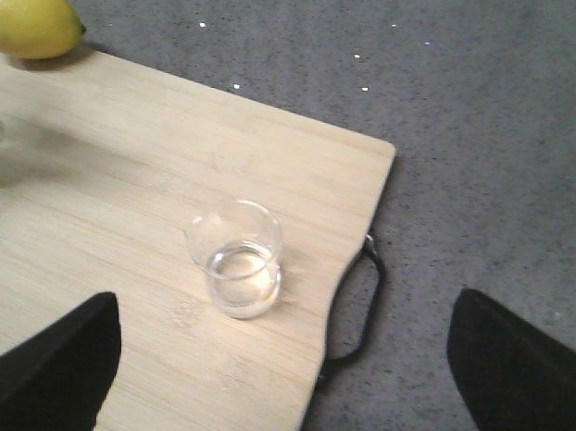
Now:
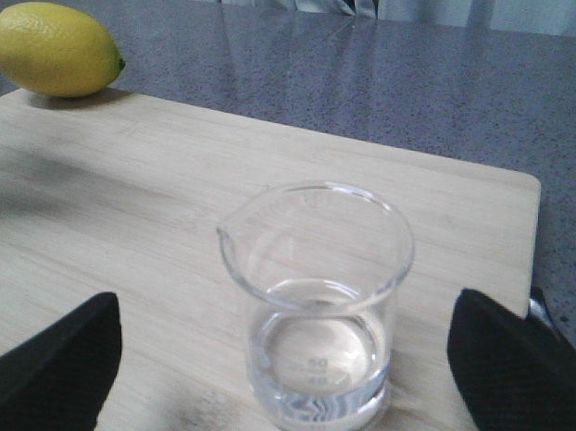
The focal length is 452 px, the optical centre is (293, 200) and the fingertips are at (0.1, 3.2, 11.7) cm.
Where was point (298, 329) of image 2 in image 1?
[233, 262]
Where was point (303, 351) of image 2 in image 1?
[235, 275]
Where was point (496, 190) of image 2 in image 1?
[365, 157]
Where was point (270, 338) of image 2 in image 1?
[218, 269]
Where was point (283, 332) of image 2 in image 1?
[225, 265]
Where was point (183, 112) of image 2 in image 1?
[141, 75]
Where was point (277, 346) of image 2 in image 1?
[221, 273]
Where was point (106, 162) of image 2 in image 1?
[91, 130]
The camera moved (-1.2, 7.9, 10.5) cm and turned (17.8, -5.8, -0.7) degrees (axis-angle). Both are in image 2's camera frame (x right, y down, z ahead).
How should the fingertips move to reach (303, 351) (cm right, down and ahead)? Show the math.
In image 1: (235, 275)
Lens distortion: small
With the camera's turn undone = (235, 275) rotated by (-17.8, 5.8, 0.7) degrees = (276, 431)
Parallax in y = 431 - 351 = 80 px
Pixels from centre = 431 - 200 = 231 px
Depth = (focal length * move down - pixels from centre * move ahead) / parallax = (452 * 7.9 - 231 * 10.5) / 80 = (3570.8 - 2425.5) / 80 = 1145.3 / 80 = 14.3 cm
Right of the camera = (x - centre x) * depth / focal length = (303 - 293) * 14.3 / 452 = 0.3 cm
Down from the camera = (y - centre y) * depth / focal length = (351 - 200) * 14.3 / 452 = 4.8 cm
Offset = (right, down, depth) - fingertips = (0.3, 4.8, 14.3) - (0.1, 3.2, 11.7) = (0.2, 1.6, 2.6) cm
Is that point where the fingertips would close? no
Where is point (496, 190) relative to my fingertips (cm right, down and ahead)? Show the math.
In image 1: (365, 157)
Lens distortion: small
With the camera's turn undone = (365, 157) rotated by (-17.8, 5.8, 0.7) degrees = (415, 301)
Parallax in y = 301 - 190 = 111 px
Pixels from centre = 301 - 200 = 101 px
Depth = (focal length * move down - pixels from centre * move ahead) / parallax = (452 * 7.9 - 101 * 10.5) / 111 = (3570.8 - 1060.5) / 111 = 2510.3 / 111 = 22.6 cm
Right of the camera = (x - centre x) * depth / focal length = (496 - 293) * 22.6 / 452 = 10.2 cm
Down from the camera = (y - centre y) * depth / focal length = (190 - 200) * 22.6 / 452 = -0.5 cm
Offset = (right, down, depth) - fingertips = (10.2, -0.5, 22.6) - (0.1, 3.2, 11.7) = (10.1, -3.7, 10.9) cm
Is that point where the fingertips would close? no
